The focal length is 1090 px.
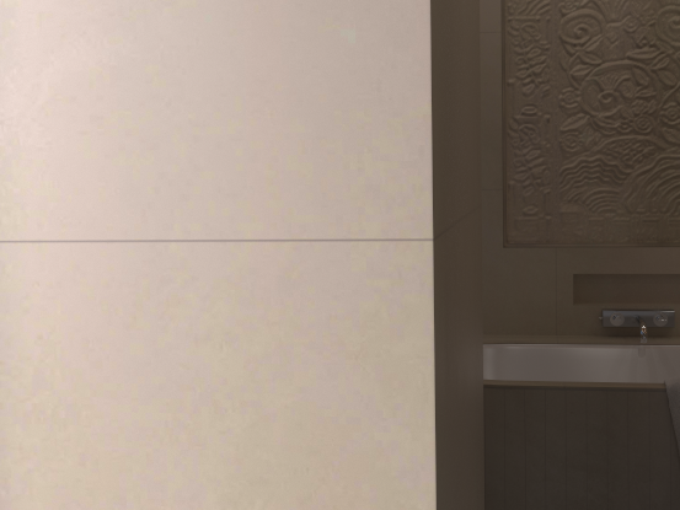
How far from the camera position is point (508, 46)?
442 centimetres

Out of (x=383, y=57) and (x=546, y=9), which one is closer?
(x=383, y=57)

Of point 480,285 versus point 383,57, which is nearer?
point 383,57

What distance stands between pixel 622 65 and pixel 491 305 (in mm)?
1107

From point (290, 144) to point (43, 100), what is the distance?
207 mm

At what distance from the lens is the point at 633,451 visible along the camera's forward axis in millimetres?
3393

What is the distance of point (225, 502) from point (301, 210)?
241 millimetres

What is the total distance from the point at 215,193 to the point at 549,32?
3.75 m

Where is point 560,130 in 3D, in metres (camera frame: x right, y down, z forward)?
(0.90, -0.51, 4.41)

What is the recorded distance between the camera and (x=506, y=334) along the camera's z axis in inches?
177

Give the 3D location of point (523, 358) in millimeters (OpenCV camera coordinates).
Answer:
(724, 407, 4312)

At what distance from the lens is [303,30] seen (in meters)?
0.84

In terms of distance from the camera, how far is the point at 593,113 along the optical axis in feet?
14.4

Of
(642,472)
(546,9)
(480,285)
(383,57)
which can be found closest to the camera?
(383,57)

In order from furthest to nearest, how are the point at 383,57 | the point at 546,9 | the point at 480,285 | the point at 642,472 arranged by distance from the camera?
1. the point at 546,9
2. the point at 642,472
3. the point at 480,285
4. the point at 383,57

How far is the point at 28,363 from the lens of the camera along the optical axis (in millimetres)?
899

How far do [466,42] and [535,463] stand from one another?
7.90 feet

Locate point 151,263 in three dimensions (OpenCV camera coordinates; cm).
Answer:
(-15, 1, 87)

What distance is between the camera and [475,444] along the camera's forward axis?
4.62 feet

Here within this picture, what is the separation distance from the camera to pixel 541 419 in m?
3.44

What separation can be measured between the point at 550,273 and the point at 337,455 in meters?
3.68

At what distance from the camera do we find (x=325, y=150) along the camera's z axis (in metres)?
0.84
